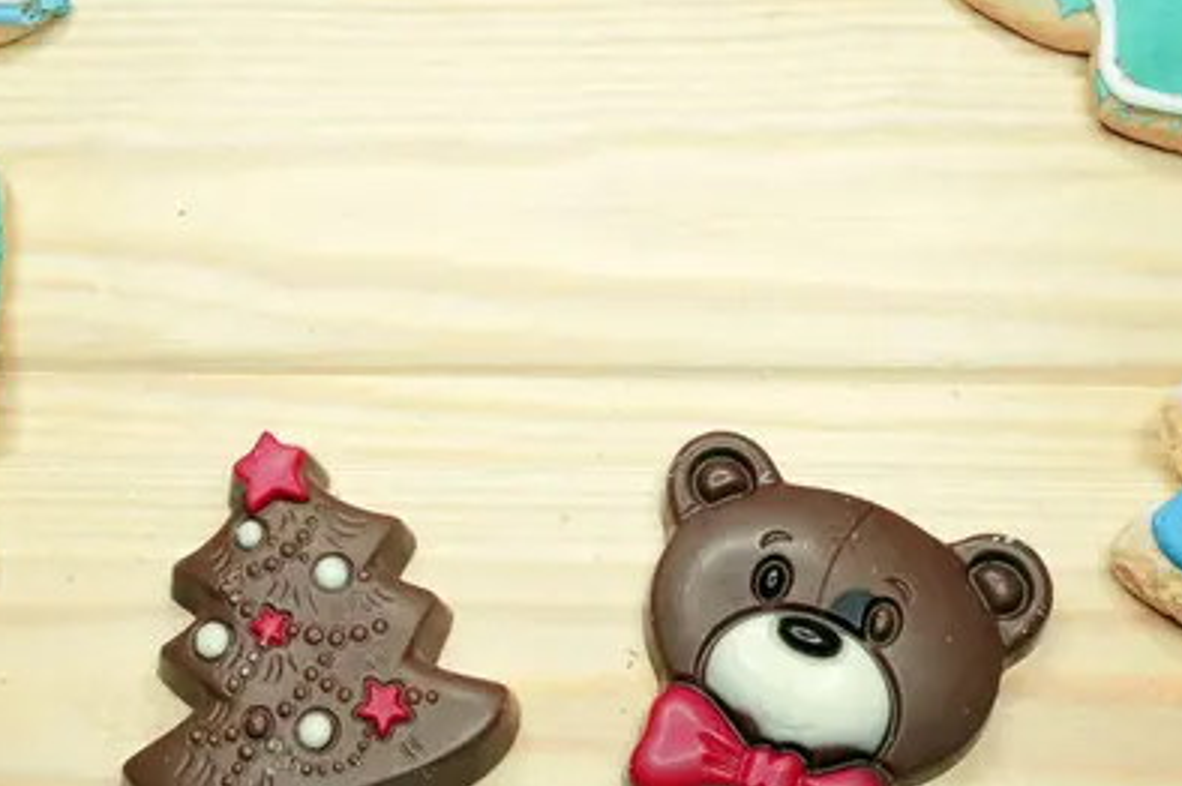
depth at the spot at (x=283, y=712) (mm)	443
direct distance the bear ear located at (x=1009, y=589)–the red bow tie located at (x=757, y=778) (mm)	48
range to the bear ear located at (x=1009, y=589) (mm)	458
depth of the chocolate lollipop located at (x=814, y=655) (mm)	441
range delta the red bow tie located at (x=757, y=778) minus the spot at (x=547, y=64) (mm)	-76
